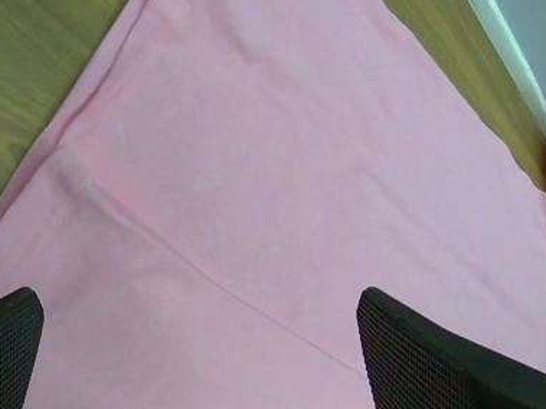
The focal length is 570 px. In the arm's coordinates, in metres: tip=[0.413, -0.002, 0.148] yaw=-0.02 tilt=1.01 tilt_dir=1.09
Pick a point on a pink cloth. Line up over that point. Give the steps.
Pink cloth: at (260, 153)
Going straight down, the gripper lands at: (42, 270)
Gap right in the picture ≈ 0.125 m
Gap up in the picture ≈ 0.062 m
Picture right, in the arm's axes = (cos(yaw), sin(yaw)) = (cos(-0.02), sin(-0.02)) = (1.000, -0.020)
Picture up, in the arm's axes = (-sin(yaw), cos(yaw)) = (0.020, 1.000)
Move = gap right × picture right + gap up × picture up = 0.125 × (1.000, -0.020) + 0.062 × (0.020, 1.000) = (0.126, 0.059) m
New position = tip + move = (0.413, -0.002) + (0.126, 0.059) = (0.539, 0.057) m
Distance to move = √(0.126² + 0.059²) = 0.139 m
Lined up before the move (within 0.02 m)? 0.139 ≥ 0.02, so no
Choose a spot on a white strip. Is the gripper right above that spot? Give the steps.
White strip: at (486, 7)
Going straight down, the gripper lands at: (42, 270)
Gap right in the picture ≈ 0.356 m
Gap up in the picture ≈ 0.195 m
Picture right, in the arm's axes = (cos(yaw), sin(yaw)) = (cos(-0.02), sin(-0.02)) = (1.000, -0.020)
Picture up, in the arm's axes = (-sin(yaw), cos(yaw)) = (0.020, 1.000)
Move = gap right × picture right + gap up × picture up = 0.356 × (1.000, -0.020) + 0.195 × (0.020, 1.000) = (0.360, 0.188) m
New position = tip + move = (0.413, -0.002) + (0.360, 0.188) = (0.773, 0.186) m
Distance to move = √(0.360² + 0.188²) = 0.406 m
Lined up (within 0.02 m)? 0.406 ≥ 0.02, so no
